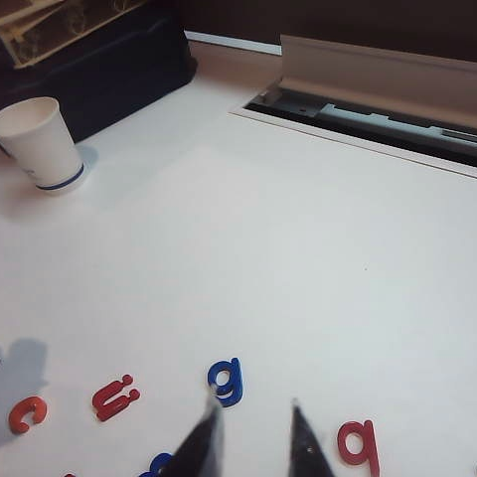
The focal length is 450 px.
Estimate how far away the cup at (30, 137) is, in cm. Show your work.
Real size ≈ 10.2 cm
Edge pixels: (16, 102), (54, 194)
Apparent size = √((54 − 16)² + (194 − 102)²) = 100 px
Depth = focal length × real size / apparent size = 450 × 10.2 / 100 = 45.9 cm
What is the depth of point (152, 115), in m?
0.603
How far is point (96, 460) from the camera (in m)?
0.288
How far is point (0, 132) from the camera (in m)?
0.455
